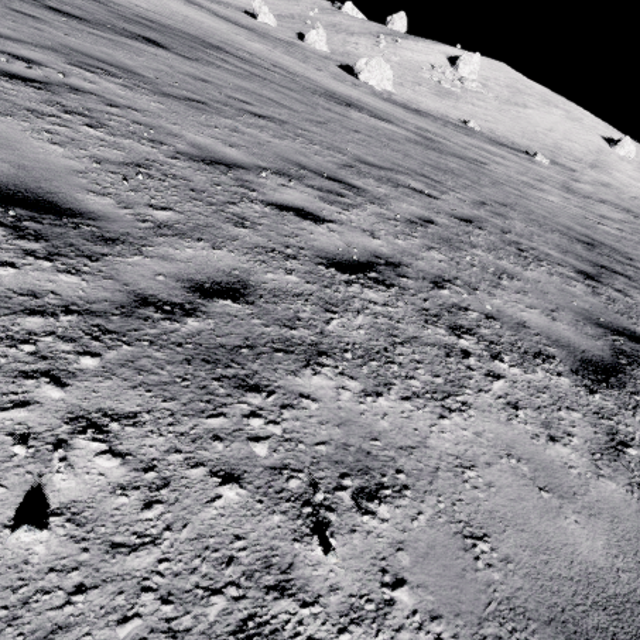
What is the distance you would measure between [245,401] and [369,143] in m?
9.94

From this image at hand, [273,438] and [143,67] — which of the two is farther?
[143,67]

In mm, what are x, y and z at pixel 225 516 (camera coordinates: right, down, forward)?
(-294, 617, 1396)

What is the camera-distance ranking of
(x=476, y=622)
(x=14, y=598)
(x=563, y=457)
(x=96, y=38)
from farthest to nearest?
(x=96, y=38) > (x=563, y=457) > (x=476, y=622) > (x=14, y=598)

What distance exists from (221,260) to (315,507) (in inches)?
72.7

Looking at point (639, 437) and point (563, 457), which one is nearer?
point (563, 457)

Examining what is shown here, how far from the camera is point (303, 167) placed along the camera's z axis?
19.8 feet

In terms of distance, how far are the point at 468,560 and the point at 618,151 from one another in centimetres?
7671

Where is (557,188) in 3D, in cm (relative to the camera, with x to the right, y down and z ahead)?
(1230, -674, 2324)

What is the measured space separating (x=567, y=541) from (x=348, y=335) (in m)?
1.47

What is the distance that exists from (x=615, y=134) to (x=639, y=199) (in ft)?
124

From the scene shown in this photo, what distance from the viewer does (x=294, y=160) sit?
6.21 m

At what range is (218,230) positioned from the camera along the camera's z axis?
11.0 ft

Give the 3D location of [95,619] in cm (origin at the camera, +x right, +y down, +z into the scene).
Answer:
(-54, 73, 108)

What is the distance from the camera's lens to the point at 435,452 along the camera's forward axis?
1.99 metres

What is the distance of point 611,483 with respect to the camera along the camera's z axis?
88.5 inches

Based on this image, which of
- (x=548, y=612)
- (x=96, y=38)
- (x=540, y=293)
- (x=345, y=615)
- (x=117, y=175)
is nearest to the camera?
(x=345, y=615)

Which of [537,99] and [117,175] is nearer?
[117,175]

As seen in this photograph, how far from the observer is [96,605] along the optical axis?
3.63ft

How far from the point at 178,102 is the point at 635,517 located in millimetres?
7072

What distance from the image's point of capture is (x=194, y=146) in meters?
5.04

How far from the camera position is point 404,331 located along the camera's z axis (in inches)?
116

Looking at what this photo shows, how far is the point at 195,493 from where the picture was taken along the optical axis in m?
1.43
